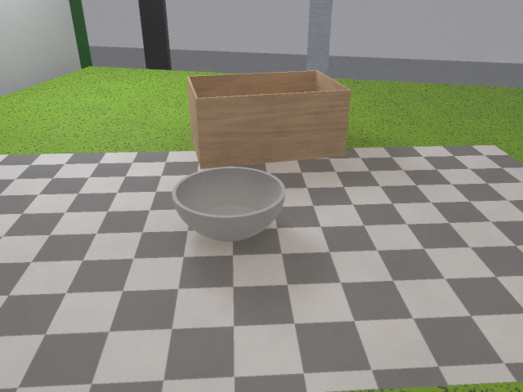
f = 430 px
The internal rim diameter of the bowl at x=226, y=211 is 80 mm.
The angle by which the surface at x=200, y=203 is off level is 49 deg.
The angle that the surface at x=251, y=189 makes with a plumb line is 29 deg.
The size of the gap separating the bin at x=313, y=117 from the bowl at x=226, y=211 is 83 mm.
